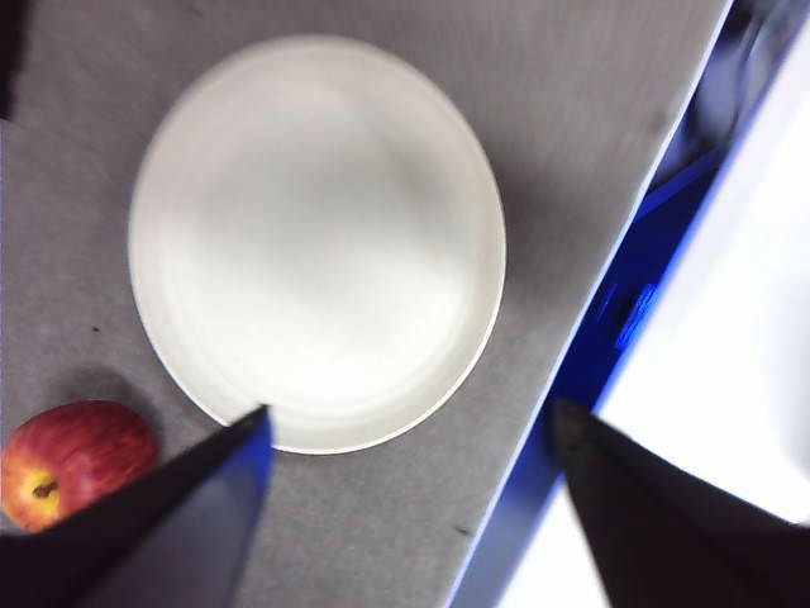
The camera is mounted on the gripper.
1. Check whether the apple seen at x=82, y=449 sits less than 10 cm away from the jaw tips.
no
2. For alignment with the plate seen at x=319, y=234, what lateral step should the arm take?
left: 5.1 cm
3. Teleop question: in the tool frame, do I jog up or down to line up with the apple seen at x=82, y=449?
down
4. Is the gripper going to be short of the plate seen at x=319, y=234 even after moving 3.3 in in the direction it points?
yes
